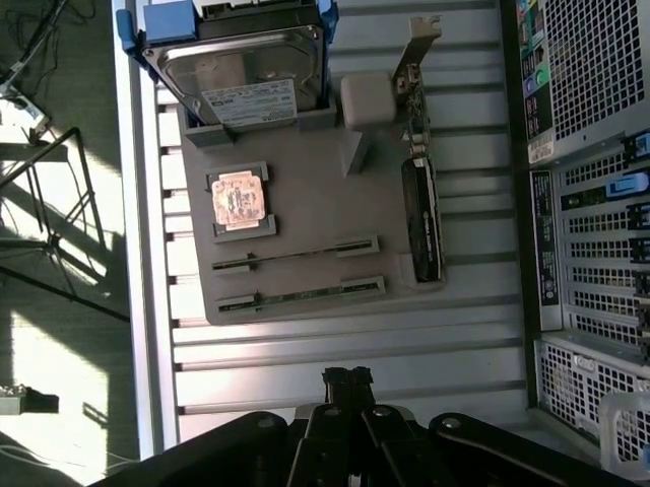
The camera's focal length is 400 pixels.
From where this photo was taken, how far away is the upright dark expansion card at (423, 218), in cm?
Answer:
I'd say 28.9 cm.
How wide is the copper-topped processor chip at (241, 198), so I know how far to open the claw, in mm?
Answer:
Just about 44 mm.
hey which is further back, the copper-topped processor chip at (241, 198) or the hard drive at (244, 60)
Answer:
I think the copper-topped processor chip.
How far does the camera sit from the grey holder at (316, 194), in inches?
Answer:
14.2 in, roughly.
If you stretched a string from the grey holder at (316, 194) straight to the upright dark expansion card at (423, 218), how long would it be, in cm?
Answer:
About 10.9 cm apart.
